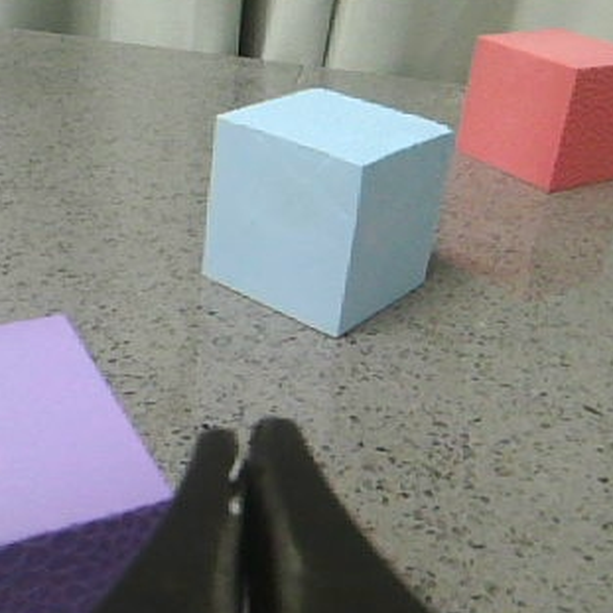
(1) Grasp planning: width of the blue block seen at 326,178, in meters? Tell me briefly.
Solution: To grasp the blue block seen at 326,178, the gripper must open about 0.083 meters.
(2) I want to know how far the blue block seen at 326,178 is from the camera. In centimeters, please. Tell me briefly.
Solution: The z-distance from the camera to the blue block seen at 326,178 is 30.6 centimeters.
